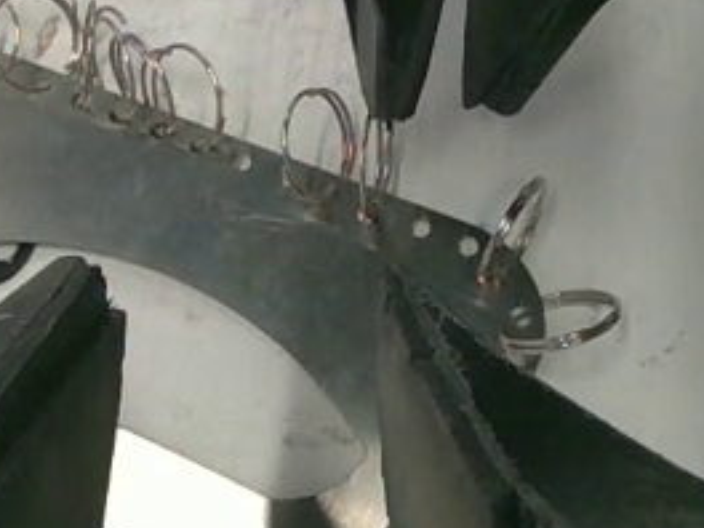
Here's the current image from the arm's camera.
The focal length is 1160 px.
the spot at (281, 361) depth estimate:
0.23 metres.
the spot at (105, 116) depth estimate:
0.25 metres.
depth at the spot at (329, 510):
0.22 metres.
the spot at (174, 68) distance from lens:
0.26 metres.
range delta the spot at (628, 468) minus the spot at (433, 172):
-0.16 metres.
